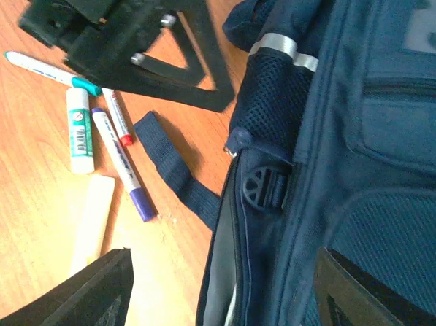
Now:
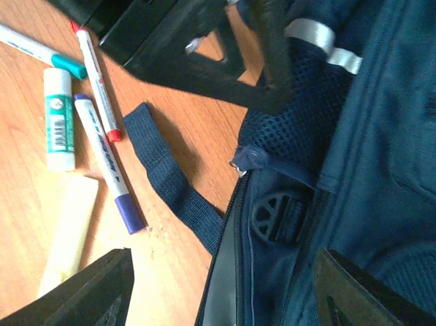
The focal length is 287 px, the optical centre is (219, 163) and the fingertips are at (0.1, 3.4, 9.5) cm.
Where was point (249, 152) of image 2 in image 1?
[236, 133]
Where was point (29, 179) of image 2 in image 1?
[54, 183]
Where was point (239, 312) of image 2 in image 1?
[239, 271]
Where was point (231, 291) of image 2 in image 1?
[231, 254]
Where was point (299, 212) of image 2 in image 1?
[282, 183]
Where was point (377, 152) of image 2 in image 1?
[335, 128]
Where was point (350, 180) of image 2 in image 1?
[316, 152]
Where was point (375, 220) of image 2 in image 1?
[337, 180]
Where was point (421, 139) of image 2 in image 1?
[363, 113]
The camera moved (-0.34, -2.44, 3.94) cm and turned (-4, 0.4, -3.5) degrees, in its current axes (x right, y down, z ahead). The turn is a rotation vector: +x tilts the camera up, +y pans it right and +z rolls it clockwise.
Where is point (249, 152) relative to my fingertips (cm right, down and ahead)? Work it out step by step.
Same point in image 1: (236, 133)
Lens distortion: small
With the camera's turn undone = (236, 133) rotated by (4, -0.4, 3.5) degrees = (237, 114)
Disparity in y = 114 - 152 = -38 px
Pixels from centre = 114 - 163 = -49 px
Depth = (focal length · move down - pixels from centre · move ahead) / disparity = (287 · (-2.44) - (-49) · 3.94) / (-38) = (-700.28 - (-193.06)) / (-38) = -507.22 / (-38) = 13.3 cm
Right of the camera = (x - centre x) · depth / focal length = (249 - 219) · 13.3 / 287 = 1.4 cm
Down from the camera = (y - centre y) · depth / focal length = (152 - 163) · 13.3 / 287 = -0.5 cm
Offset = (right, down, depth) - fingertips = (1.4, -0.5, 13.3) - (0.1, 3.4, 9.5) = (1.3, -3.9, 3.8) cm
Would the fingertips close on that exact spot? no
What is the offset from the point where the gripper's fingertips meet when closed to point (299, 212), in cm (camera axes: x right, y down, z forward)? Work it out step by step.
Same point in image 1: (282, 183)
Lens distortion: small
With the camera's turn undone = (282, 183) rotated by (4, -0.4, 3.5) degrees = (279, 167)
Disparity in y = 167 - 212 = -45 px
Pixels from centre = 167 - 163 = 4 px
Depth = (focal length · move down - pixels from centre · move ahead) / disparity = (287 · (-2.44) - 4 · 3.94) / (-45) = (-700.28 - 15.76) / (-45) = -716.04 / (-45) = 15.9 cm
Right of the camera = (x - centre x) · depth / focal length = (299 - 219) · 15.9 / 287 = 4.4 cm
Down from the camera = (y - centre y) · depth / focal length = (212 - 163) · 15.9 / 287 = 2.7 cm
Offset = (right, down, depth) - fingertips = (4.4, 2.7, 15.9) - (0.1, 3.4, 9.5) = (4.3, -0.7, 6.4) cm
Would the fingertips close on that exact spot? no
